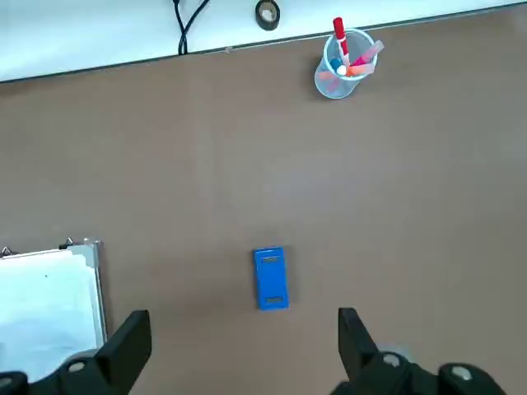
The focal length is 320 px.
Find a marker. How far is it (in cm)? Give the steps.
Pixel: (338, 22)
Edges: (336, 17), (347, 65)
Apparent size = √((347 - 336)² + (65 - 17)²) = 49 px
Real size ≈ 7.6 cm
Depth = focal length × real size / apparent size = 320 × 7.6 / 49 = 49.6 cm
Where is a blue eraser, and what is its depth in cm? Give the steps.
Pixel: (269, 259)
Edges: (268, 248), (273, 309)
Apparent size = √((273 - 268)² + (309 - 248)²) = 61 px
Real size ≈ 11.0 cm
Depth = focal length × real size / apparent size = 320 × 11.0 / 61 = 57.7 cm
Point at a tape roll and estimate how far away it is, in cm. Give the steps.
Pixel: (268, 11)
Edges: (255, 15), (279, 15)
Apparent size = 279 - 255 = 24 px
Real size ≈ 4.6 cm
Depth = focal length × real size / apparent size = 320 × 4.6 / 24 = 61.3 cm
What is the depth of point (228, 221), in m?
0.605
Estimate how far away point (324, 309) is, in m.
0.599
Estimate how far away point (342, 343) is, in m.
0.131
